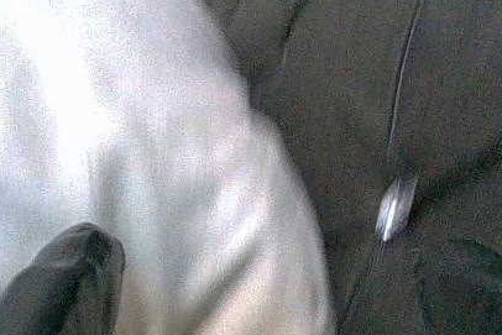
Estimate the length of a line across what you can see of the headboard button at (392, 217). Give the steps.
True span ~ 2.6 cm
Edges: (385, 241), (404, 178)
Span in pixels = sqrt((404 - 385)**2 + (241 - 178)**2) = 66 px
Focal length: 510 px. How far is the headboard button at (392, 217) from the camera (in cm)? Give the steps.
Distance from the camera = focal length * true span / span in pixels = 510 * 2.6 / 66 = 20.1 cm
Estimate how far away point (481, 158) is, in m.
0.168
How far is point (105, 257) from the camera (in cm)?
8.9
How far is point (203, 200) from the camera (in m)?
0.151
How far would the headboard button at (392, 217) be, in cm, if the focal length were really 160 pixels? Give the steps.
Distance from the camera = focal length * true span / span in pixels = 160 * 2.6 / 66 = 6.3 cm
